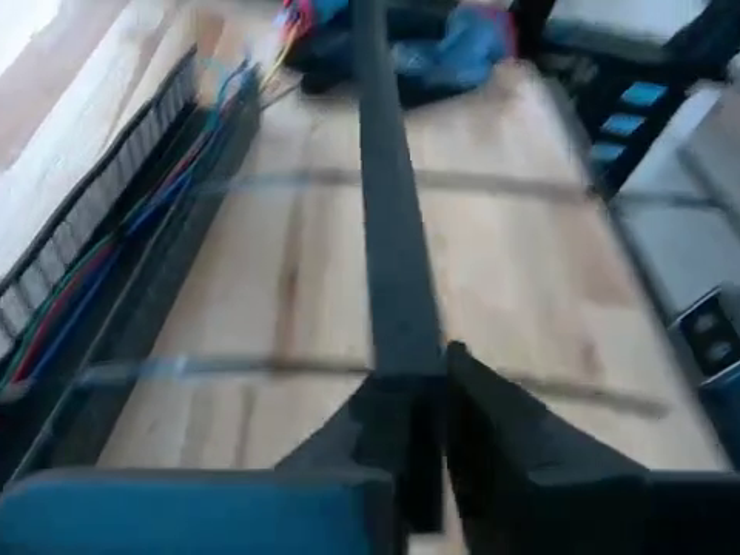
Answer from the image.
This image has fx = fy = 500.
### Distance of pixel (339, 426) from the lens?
Around 69 millimeters.

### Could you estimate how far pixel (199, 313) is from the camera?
It's about 261 millimeters away.

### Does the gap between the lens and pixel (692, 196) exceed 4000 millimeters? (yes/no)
No

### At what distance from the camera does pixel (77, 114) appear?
I'd say 348 millimeters.

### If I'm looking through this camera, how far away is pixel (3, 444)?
About 200 millimeters.

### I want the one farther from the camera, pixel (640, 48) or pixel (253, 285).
Pixel (640, 48) is farther.

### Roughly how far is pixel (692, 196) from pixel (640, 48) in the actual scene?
They're about 1574 millimeters apart.

